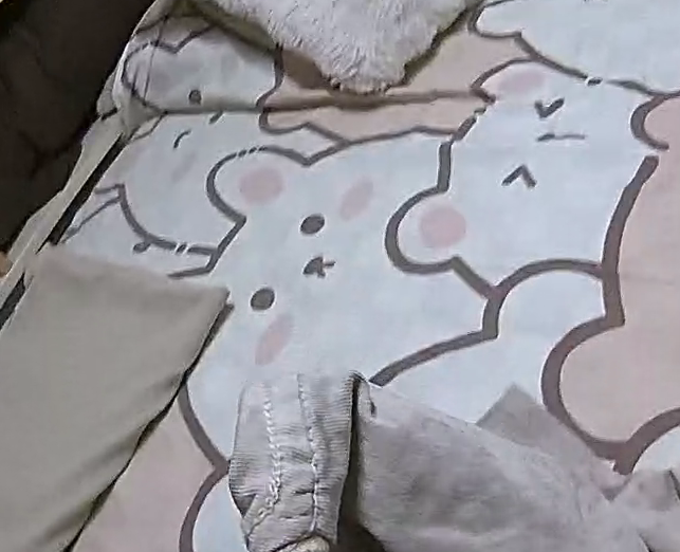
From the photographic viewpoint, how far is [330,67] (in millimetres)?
637

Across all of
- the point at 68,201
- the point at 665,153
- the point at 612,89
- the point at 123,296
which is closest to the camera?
the point at 665,153

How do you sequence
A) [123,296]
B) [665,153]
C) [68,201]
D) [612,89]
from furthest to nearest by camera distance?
[68,201] → [123,296] → [612,89] → [665,153]

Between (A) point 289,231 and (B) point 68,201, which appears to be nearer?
(A) point 289,231

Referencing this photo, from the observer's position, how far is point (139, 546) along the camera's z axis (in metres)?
0.418

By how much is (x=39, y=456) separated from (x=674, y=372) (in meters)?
0.478

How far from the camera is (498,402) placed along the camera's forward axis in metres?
0.373

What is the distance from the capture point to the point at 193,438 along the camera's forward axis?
0.470 meters

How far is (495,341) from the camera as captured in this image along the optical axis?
0.408 metres

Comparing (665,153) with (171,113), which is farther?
(171,113)

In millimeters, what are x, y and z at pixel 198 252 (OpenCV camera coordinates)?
(-137, -25, 630)

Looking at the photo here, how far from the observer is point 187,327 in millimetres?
531

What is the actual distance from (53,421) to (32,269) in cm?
22.0

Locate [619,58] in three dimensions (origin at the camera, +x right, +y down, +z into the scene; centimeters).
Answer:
(25.1, -20.7, 53.4)

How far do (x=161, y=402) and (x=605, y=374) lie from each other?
1.089 ft

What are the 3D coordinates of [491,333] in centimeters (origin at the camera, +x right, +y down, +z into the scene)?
(9.7, 3.5, 41.2)

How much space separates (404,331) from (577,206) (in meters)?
0.156

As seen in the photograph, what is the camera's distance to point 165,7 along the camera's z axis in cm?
84.0

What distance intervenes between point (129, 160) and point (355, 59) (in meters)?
0.351

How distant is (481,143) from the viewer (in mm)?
546

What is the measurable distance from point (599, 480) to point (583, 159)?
26.1 centimetres

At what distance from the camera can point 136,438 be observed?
1.585 feet

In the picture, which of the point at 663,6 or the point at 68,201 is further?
the point at 68,201
